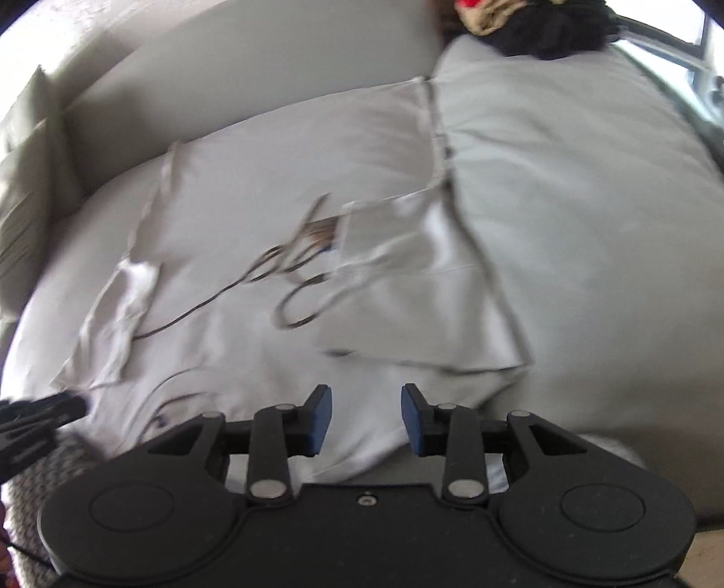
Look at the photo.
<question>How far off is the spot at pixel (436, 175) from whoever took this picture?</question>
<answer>Maybe 314 millimeters.</answer>
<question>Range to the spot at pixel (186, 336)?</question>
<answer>I'd estimate 257 millimeters.</answer>
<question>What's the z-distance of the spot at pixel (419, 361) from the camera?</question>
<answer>Approximately 206 millimeters.</answer>
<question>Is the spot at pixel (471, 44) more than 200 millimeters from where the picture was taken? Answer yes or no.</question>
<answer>yes</answer>
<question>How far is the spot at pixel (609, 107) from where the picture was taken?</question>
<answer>Maybe 213 millimeters.</answer>
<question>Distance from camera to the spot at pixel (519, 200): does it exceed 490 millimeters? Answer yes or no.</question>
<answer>no</answer>
